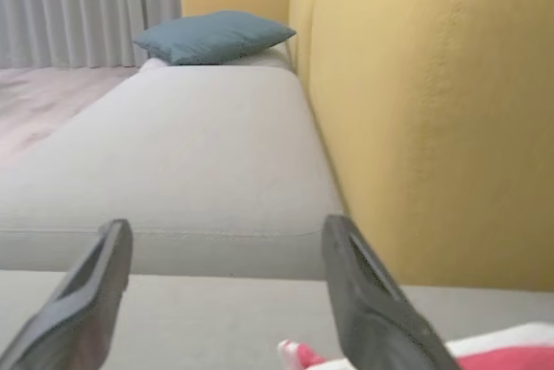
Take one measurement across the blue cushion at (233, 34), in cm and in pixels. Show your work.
Physical size ≈ 50.9 cm
Endpoints: (146, 50), (285, 26)
Size in pixels = √((285 - 146)² + (50 - 26)²) = 141 px
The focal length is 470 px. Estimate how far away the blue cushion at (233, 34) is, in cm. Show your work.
Depth = focal length × physical size / size in pixels = 470 × 50.9 / 141 = 169.7 cm
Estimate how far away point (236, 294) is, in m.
0.402
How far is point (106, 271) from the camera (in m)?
0.093
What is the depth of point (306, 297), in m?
0.398
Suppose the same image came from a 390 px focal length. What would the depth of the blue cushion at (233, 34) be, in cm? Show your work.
Depth = focal length × physical size / size in pixels = 390 × 50.9 / 141 = 140.8 cm
